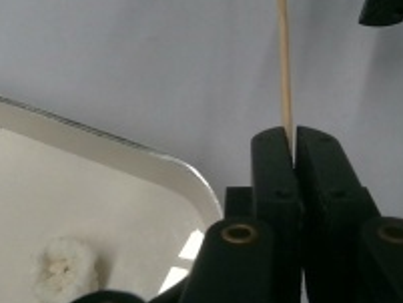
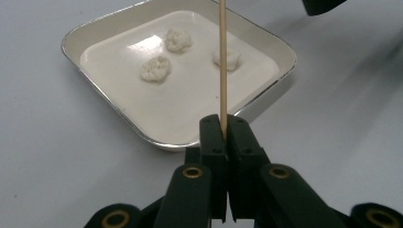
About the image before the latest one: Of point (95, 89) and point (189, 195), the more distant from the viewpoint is point (95, 89).
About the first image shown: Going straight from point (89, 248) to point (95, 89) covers 6 cm.
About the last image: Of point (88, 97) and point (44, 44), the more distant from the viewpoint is point (44, 44).
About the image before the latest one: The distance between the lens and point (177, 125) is 17 cm.
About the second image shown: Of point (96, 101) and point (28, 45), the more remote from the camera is point (28, 45).
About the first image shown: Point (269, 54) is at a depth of 17 cm.
